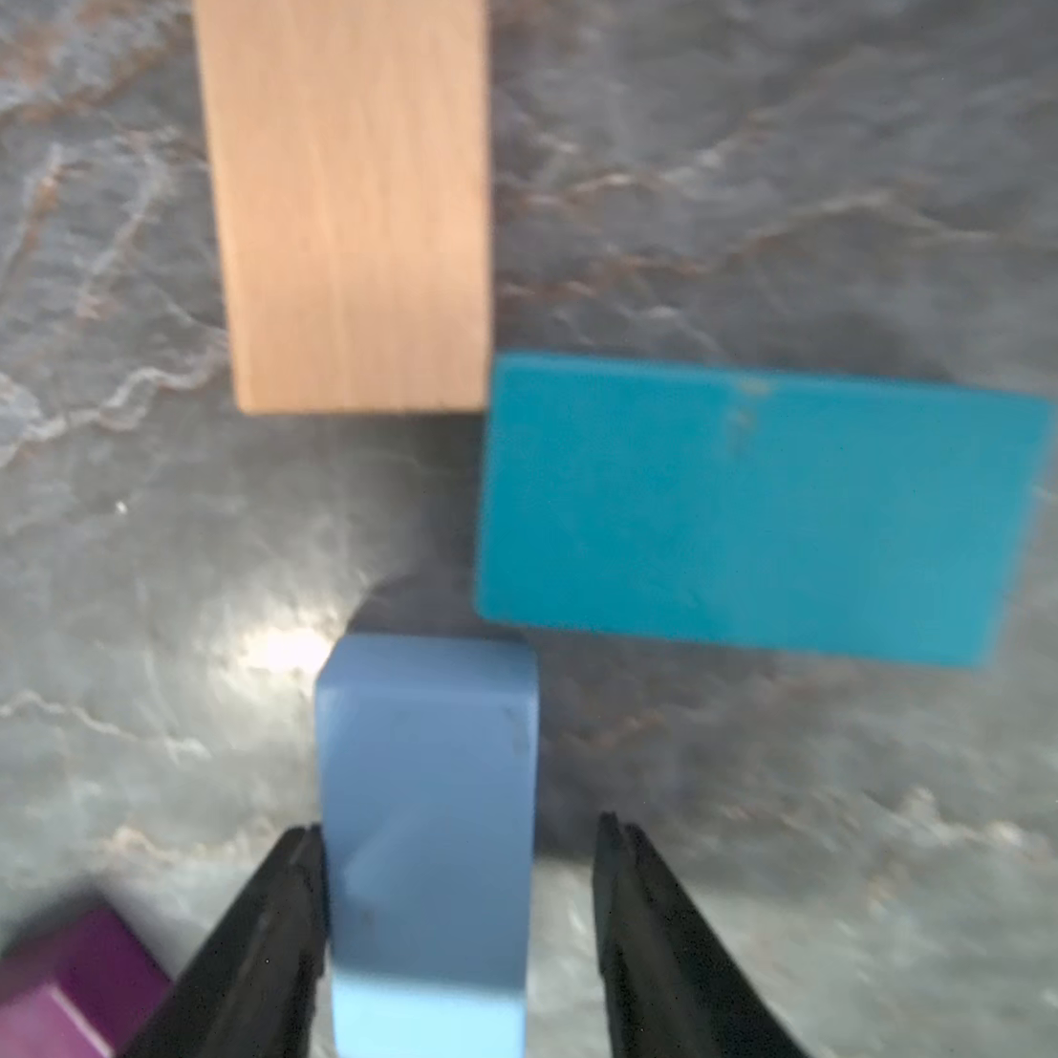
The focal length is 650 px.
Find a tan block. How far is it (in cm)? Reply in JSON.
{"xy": [350, 175], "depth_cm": 6.7}
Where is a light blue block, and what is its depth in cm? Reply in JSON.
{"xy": [425, 839], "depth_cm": 8.7}
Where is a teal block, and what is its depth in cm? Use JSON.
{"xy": [753, 511], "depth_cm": 7.3}
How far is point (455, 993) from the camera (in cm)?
9.2
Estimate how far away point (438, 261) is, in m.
0.07
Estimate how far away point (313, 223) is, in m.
0.07
